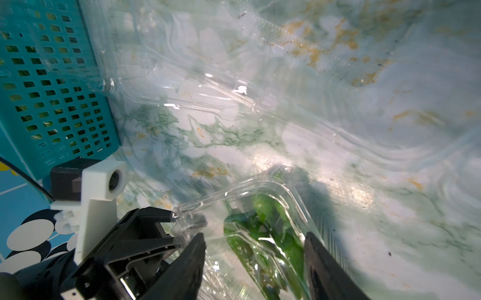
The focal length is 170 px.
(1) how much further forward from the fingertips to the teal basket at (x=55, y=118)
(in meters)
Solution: 0.136 meters
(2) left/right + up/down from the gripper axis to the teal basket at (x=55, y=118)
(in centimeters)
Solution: left: 23.9 centimeters, then up: 2.5 centimeters
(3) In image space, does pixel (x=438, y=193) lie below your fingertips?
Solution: no
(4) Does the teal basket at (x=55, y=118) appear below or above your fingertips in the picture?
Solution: above
